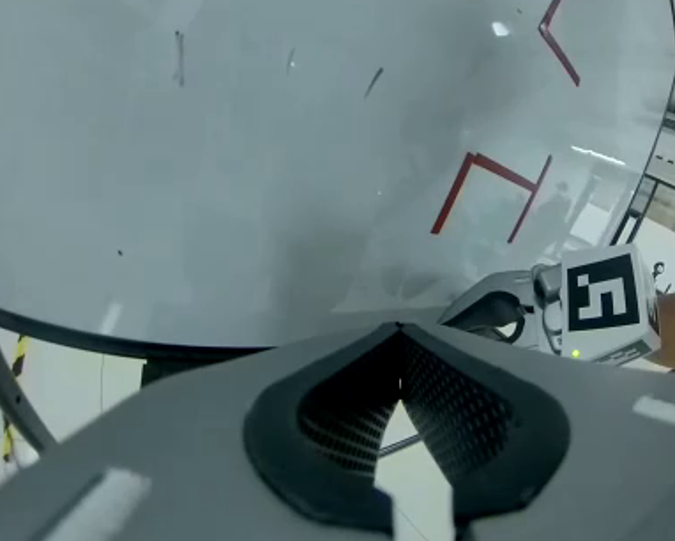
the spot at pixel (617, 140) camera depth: 11.0 inches
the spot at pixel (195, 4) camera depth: 3.4 inches
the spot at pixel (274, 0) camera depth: 3.7 inches
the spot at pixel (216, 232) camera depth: 6.6 inches
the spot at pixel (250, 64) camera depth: 4.5 inches
